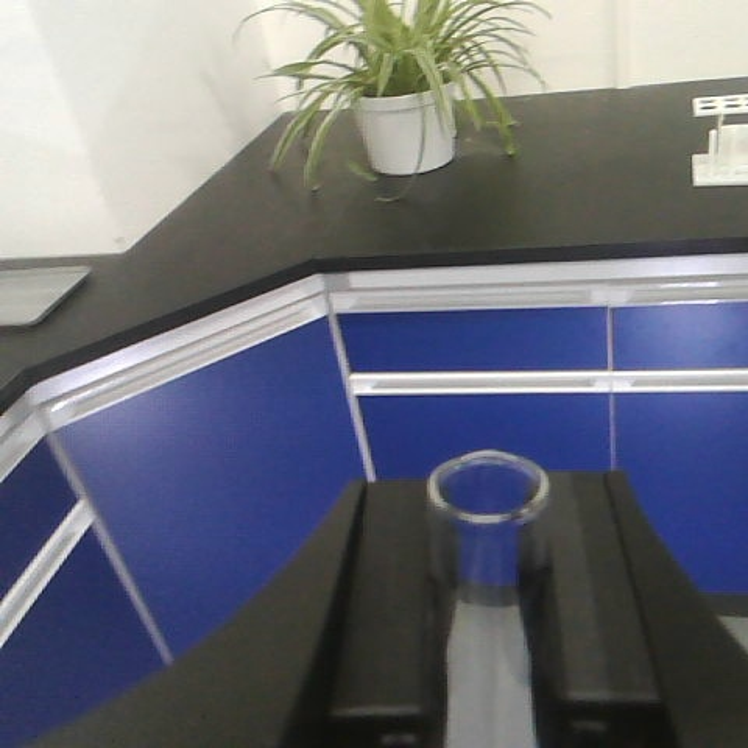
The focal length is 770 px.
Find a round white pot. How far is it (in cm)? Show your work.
Pixel: (402, 131)
Edges: (363, 138), (453, 129)
Size in pixels = √((453 - 363)² + (138 - 129)²) = 90 px
Actual size ≈ 14.5 cm
Distance from the camera = focal length · actual size / size in pixels = 770 · 14.5 / 90 = 124.1 cm
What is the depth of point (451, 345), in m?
1.078
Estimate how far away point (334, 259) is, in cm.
99.6
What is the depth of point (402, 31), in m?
1.162
